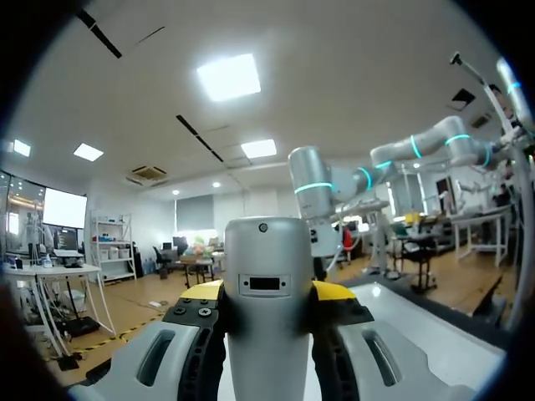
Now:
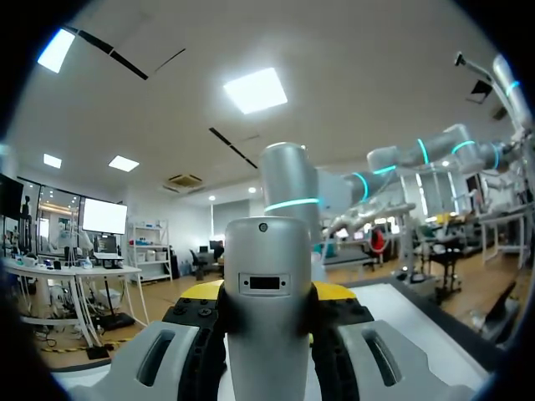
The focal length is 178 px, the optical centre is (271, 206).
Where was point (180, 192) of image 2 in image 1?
[144, 185]
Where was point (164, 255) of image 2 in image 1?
[127, 252]
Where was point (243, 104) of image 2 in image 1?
[214, 91]
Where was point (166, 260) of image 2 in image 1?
[130, 257]
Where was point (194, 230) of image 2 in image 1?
[157, 225]
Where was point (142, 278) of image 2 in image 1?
[106, 277]
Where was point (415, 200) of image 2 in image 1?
[388, 198]
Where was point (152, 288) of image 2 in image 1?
[116, 288]
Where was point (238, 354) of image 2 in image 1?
on the gripper
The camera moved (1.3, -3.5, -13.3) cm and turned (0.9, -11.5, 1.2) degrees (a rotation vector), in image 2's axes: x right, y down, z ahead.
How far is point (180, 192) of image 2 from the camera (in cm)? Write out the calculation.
In image 1: (144, 185)
Lens distortion: too large to triangulate
Depth by eye: about 485.1 cm
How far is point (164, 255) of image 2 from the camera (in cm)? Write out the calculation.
In image 1: (127, 252)
Lens distortion: too large to triangulate
Depth by eye: about 411.8 cm
